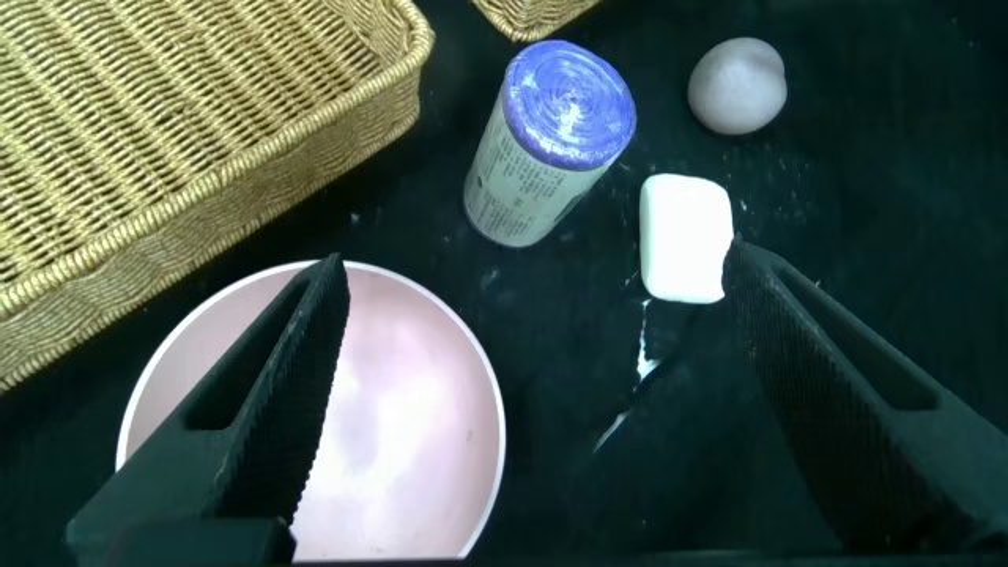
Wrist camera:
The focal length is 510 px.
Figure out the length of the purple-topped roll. The span of the purple-topped roll along its longest direction is 0.117 m.
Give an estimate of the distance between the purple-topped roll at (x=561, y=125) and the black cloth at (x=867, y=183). The Euclidean distance from the purple-topped roll at (x=561, y=125) to the black cloth at (x=867, y=183) measures 0.332 m.
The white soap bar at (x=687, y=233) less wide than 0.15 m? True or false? True
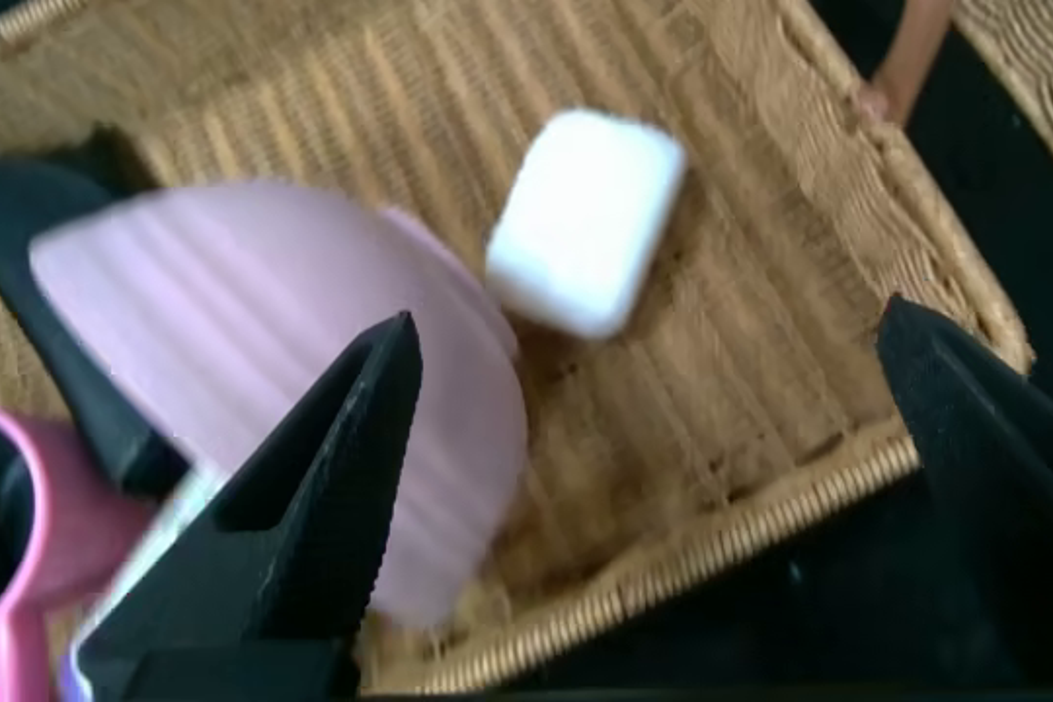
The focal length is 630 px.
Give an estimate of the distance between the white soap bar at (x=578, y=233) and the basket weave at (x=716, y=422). The Euclidean distance from the white soap bar at (x=578, y=233) to the basket weave at (x=716, y=422) measures 0.090 m.
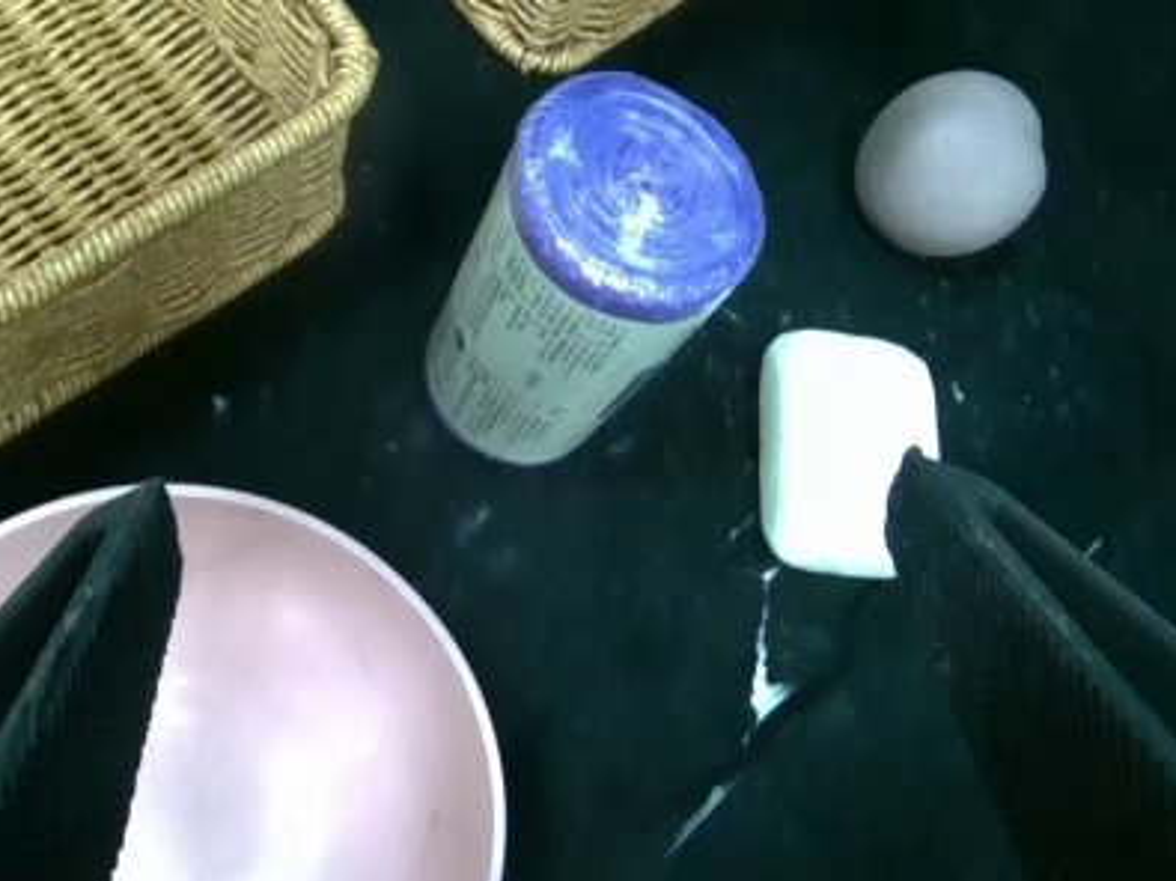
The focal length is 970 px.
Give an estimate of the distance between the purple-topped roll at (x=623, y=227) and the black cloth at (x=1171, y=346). The Euclidean distance from the purple-topped roll at (x=623, y=227) to the black cloth at (x=1171, y=346) measures 0.322 m.
